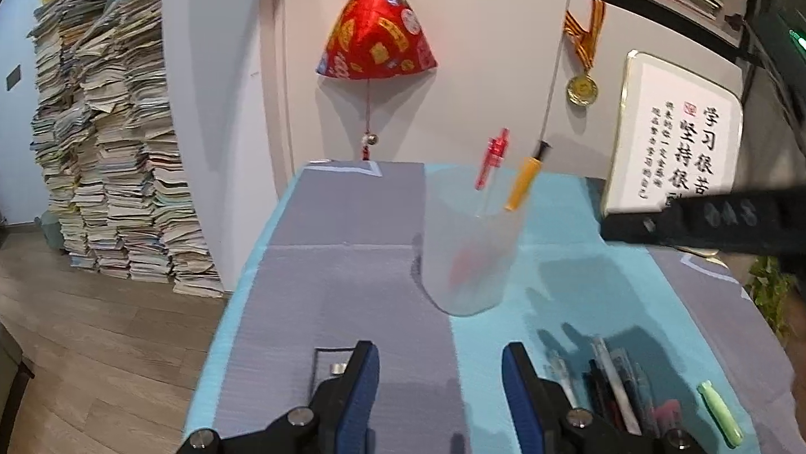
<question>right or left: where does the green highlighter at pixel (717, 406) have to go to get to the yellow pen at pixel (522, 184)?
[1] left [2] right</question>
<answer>1</answer>
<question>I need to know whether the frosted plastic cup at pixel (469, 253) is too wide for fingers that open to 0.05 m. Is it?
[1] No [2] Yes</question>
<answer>2</answer>
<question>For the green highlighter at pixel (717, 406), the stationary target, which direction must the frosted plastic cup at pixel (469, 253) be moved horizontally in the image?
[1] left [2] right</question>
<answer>2</answer>
